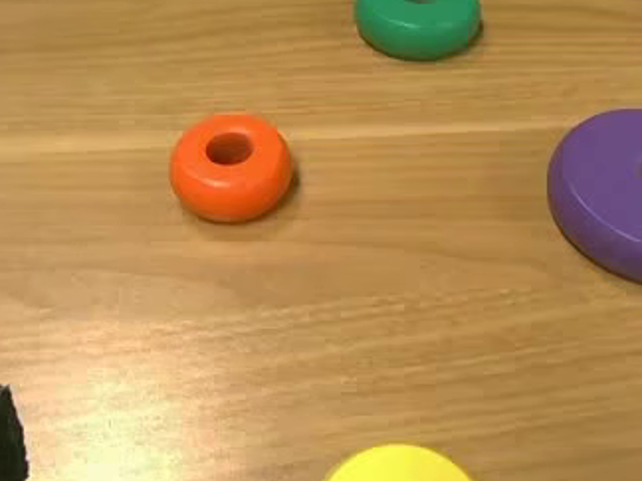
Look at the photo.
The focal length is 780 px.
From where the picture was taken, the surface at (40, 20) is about 361 millimeters away.
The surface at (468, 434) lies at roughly 225 millimeters from the camera.
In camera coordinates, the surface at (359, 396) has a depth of 233 millimeters.
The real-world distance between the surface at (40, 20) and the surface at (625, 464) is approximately 307 millimeters.
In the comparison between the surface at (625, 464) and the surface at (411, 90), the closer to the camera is the surface at (625, 464).
